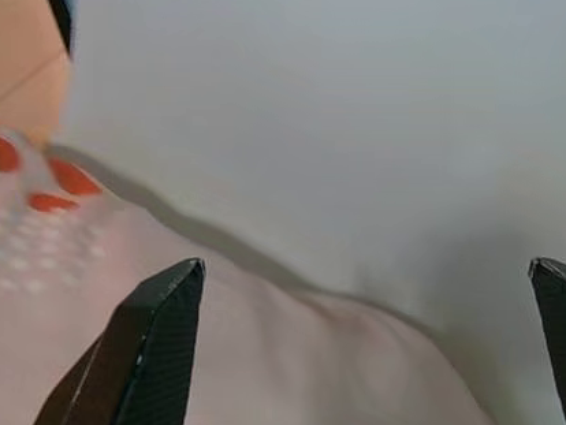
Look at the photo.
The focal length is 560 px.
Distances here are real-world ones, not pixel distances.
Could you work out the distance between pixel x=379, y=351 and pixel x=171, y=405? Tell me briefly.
Pixel x=379, y=351 and pixel x=171, y=405 are 0.205 m apart.
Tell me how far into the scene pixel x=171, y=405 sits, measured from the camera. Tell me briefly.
From the lens, pixel x=171, y=405 is about 0.091 m away.
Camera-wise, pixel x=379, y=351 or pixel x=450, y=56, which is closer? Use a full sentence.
Weighing pixel x=379, y=351 against pixel x=450, y=56 for camera distance, the nearer is pixel x=450, y=56.
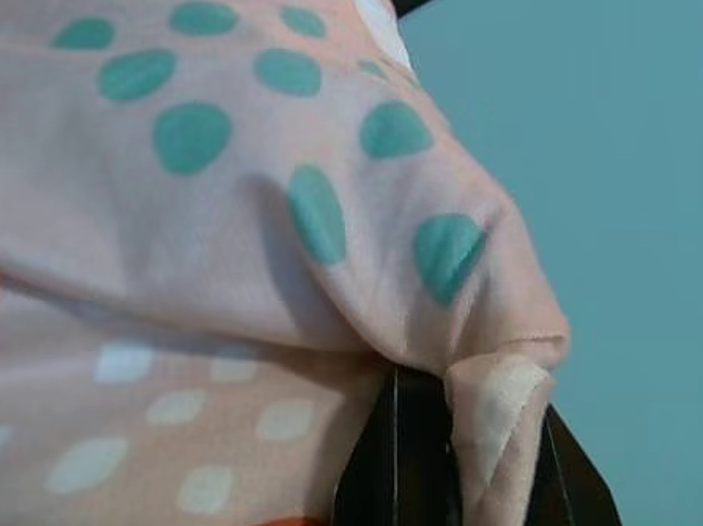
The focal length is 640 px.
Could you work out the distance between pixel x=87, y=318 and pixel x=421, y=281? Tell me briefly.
Pixel x=87, y=318 and pixel x=421, y=281 are 0.052 m apart.
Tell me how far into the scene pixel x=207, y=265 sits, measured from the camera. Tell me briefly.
From the lens, pixel x=207, y=265 is about 0.095 m away.
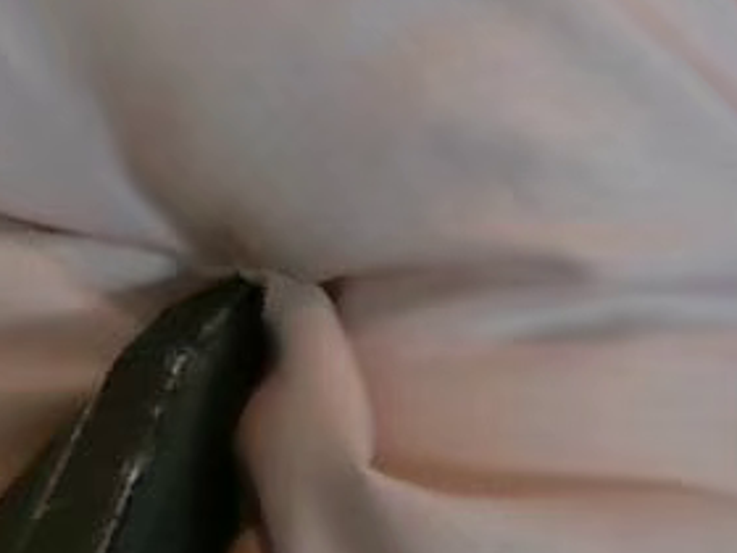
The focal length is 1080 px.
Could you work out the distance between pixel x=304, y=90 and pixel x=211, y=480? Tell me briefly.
Pixel x=304, y=90 and pixel x=211, y=480 are 0.032 m apart.
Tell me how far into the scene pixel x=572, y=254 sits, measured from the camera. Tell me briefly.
From the lens, pixel x=572, y=254 is about 0.090 m away.
